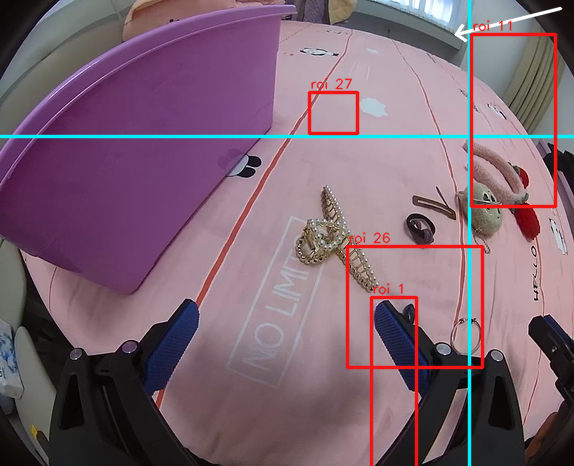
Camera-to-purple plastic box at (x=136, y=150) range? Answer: 112mm
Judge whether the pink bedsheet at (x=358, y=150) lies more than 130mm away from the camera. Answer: yes
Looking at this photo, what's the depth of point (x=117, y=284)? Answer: 149mm
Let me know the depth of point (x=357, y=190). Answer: 236mm
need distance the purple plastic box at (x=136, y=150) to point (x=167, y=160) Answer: 34mm
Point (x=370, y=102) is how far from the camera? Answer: 343mm
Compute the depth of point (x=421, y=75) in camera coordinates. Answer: 489mm
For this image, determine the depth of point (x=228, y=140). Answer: 210mm
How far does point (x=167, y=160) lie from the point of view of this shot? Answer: 146mm
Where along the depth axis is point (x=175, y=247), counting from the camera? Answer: 202mm
